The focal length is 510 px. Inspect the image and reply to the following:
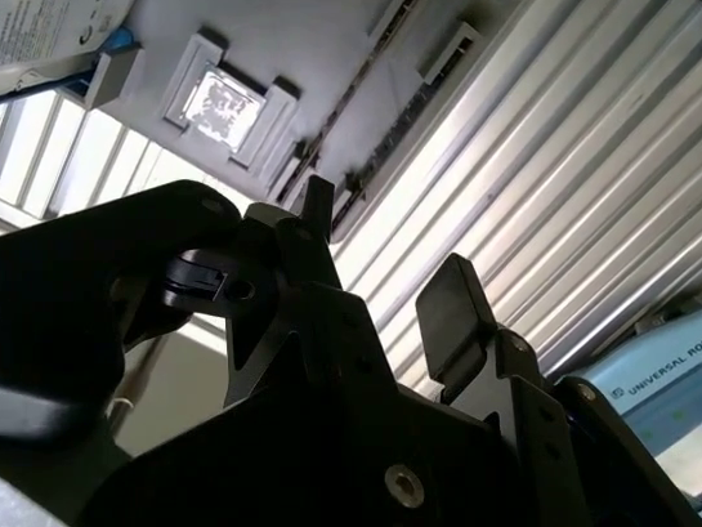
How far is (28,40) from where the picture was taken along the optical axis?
199 mm

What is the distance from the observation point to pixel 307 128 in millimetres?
303

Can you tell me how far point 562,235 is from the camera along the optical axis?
34.5 centimetres

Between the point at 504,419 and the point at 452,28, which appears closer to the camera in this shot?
the point at 504,419

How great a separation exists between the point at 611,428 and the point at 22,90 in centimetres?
25.1

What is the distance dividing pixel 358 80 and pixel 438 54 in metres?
0.047

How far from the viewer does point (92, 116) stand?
12.17 inches

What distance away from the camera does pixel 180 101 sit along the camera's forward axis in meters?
0.289

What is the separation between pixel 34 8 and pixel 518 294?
12.72 inches

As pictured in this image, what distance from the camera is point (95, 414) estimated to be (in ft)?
0.215

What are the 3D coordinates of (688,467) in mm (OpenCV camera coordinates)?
(281, 170, 416)

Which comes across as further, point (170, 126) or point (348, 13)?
point (170, 126)

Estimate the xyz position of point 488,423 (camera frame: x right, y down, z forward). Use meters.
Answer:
(0.026, 0.030, 0.096)

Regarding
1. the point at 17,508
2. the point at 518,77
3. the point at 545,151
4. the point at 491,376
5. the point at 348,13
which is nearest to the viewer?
the point at 17,508

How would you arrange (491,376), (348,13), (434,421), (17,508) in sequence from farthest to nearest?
(348,13) → (491,376) → (434,421) → (17,508)

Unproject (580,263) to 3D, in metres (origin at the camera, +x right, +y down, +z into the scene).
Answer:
(0.162, 0.000, 0.355)

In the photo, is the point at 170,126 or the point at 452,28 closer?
the point at 452,28

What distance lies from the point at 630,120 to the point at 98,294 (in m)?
0.323

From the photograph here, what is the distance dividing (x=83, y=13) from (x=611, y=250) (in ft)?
1.121

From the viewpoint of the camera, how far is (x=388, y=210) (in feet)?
1.110

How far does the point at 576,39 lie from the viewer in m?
0.283

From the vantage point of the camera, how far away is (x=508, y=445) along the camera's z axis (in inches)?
3.32
